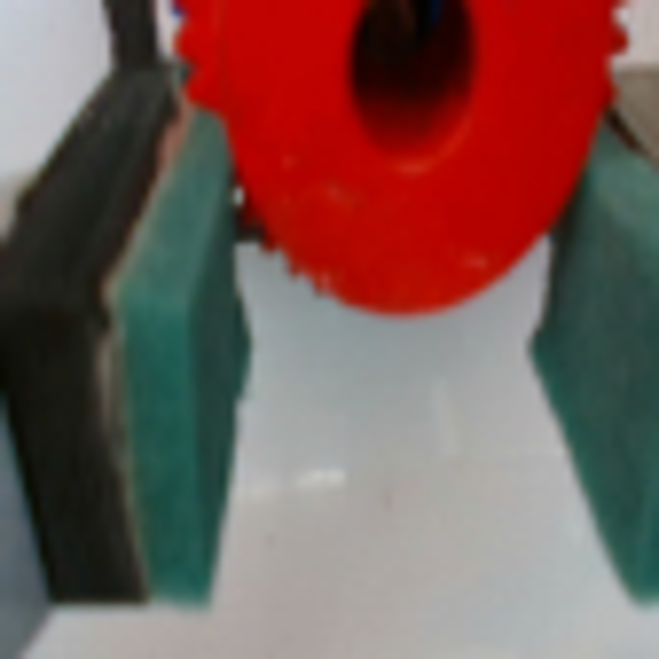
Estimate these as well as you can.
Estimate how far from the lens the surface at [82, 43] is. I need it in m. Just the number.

0.245

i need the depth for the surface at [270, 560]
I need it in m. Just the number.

0.277

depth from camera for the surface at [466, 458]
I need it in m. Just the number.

0.266

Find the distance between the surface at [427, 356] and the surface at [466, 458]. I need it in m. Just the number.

0.053

